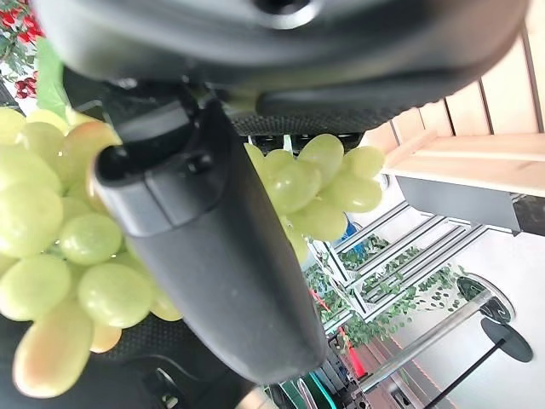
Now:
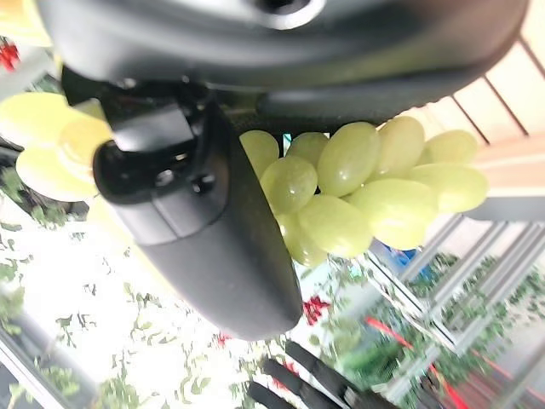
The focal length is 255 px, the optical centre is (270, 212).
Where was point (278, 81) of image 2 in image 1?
on the gripper
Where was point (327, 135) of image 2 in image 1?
out of view
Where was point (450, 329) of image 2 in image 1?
[366, 300]
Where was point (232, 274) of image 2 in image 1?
moved
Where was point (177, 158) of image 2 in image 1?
moved
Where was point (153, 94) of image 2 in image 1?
on the gripper
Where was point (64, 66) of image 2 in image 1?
on the gripper
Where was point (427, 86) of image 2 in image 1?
on the gripper
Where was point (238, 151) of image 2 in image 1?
on the gripper
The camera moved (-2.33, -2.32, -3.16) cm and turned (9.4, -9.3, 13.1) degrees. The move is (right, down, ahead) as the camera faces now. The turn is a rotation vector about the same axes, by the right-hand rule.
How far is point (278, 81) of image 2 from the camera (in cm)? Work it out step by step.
Match in image 1: it moves with the camera, so can't triangulate
Depth by eye ≈ 5.5 cm
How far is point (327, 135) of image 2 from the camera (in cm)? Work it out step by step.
Match in image 1: out of view, so can't triangulate
Depth by eye ≈ 12.5 cm
